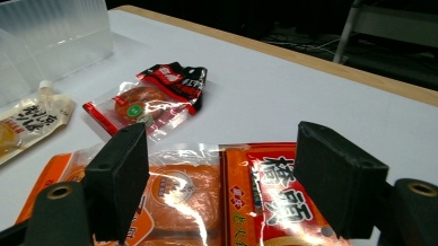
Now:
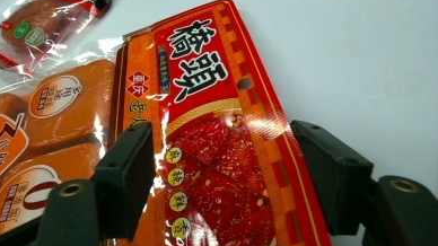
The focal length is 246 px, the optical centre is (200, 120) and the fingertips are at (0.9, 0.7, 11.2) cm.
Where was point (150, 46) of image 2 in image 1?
[243, 164]
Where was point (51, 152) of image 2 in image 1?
[172, 240]
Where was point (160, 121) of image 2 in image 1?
[257, 237]
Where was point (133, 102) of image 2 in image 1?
[235, 213]
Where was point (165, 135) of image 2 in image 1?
out of view
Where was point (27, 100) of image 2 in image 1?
[149, 184]
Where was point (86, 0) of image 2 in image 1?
[188, 103]
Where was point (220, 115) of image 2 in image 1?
out of view
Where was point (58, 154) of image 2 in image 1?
[179, 243]
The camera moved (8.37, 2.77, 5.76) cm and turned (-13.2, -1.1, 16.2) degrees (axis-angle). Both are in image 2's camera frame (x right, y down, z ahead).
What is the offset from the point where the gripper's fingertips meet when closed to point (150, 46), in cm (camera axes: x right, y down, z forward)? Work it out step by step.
Same point in image 1: (243, 164)
Lens distortion: small
Without the rotation = (243, 164) rotated by (13.2, 1.1, -16.2) degrees = (250, 93)
Shift in x = 250 − 150 = 100 px
Pixels from centre = 250 − 200 = 50 px
Depth = (focal length × move right − pixels from centre × move ahead) ÷ shift = (246 × 8.37 − 50 × 5.76) ÷ 100 = (2059.02 − 288) ÷ 100 = 1771.02 ÷ 100 = 17.7 cm
Right of the camera = (x − centre x) × depth ÷ focal length = (150 − 200) × 17.7 ÷ 246 = -3.6 cm
Down from the camera = (y − centre y) × depth ÷ focal length = (46 − 120) × 17.7 ÷ 246 = -5.3 cm
Offset = (right, down, depth) − fingertips = (-3.6, -5.3, 17.7) − (0.9, 0.7, 11.2) = (-4.5, -6.0, 6.5) cm
Between the fingers? no
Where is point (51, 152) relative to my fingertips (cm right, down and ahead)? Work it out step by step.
Same point in image 1: (172, 240)
Lens distortion: small
Without the rotation = (172, 240) rotated by (13.2, 1.1, -16.2) degrees = (203, 179)
Shift in x = 203 − 51 = 152 px
Pixels from centre = 203 − 200 = 3 px
Depth = (focal length × move right − pixels from centre × move ahead) ÷ shift = (246 × 8.37 − 3 × 5.76) ÷ 152 = (2059.02 − 17.28) ÷ 152 = 2041.74 ÷ 152 = 13.4 cm
Right of the camera = (x − centre x) × depth ÷ focal length = (51 − 200) × 13.4 ÷ 246 = -8.1 cm
Down from the camera = (y − centre y) × depth ÷ focal length = (152 − 120) × 13.4 ÷ 246 = 1.7 cm
Offset = (right, down, depth) − fingertips = (-8.1, 1.7, 13.4) − (0.9, 0.7, 11.2) = (-9.0, 1.0, 2.2) cm
Between the fingers? no
